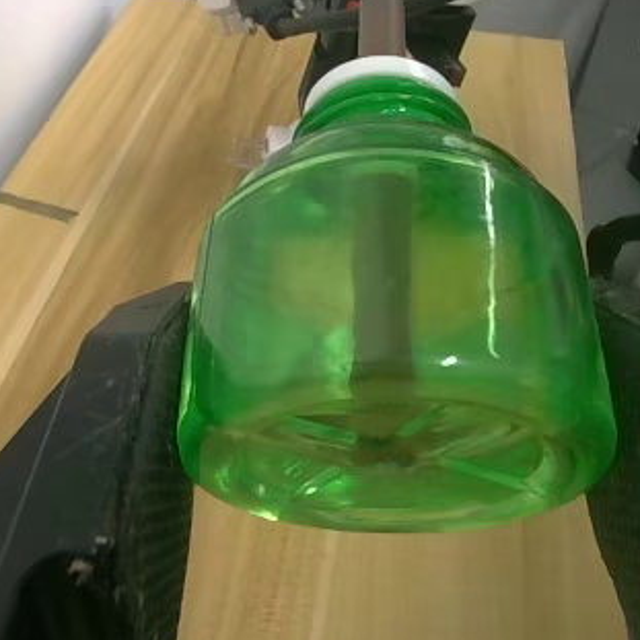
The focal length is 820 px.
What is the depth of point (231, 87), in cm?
48.0
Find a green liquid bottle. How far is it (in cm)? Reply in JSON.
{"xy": [398, 371], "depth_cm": 6.8}
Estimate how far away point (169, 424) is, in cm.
7.6
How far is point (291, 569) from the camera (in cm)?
27.3
